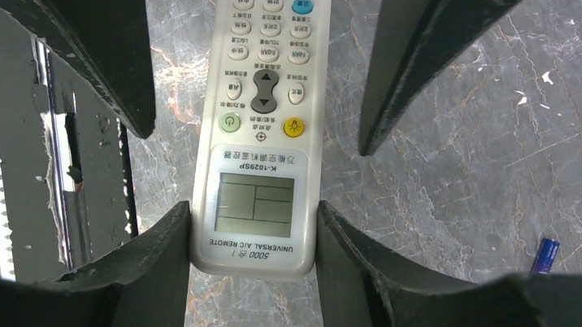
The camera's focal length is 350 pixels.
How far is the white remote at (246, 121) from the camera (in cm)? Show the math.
Actual size ≈ 4.7 cm
Edges: (203, 118), (323, 127)
Size in pixels = sqrt((323 - 203)^2 + (127 - 118)^2) = 120 px
Depth = focal length * actual size / size in pixels = 350 * 4.7 / 120 = 13.7 cm
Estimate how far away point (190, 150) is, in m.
0.303
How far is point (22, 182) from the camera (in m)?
0.312
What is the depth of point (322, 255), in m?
0.127
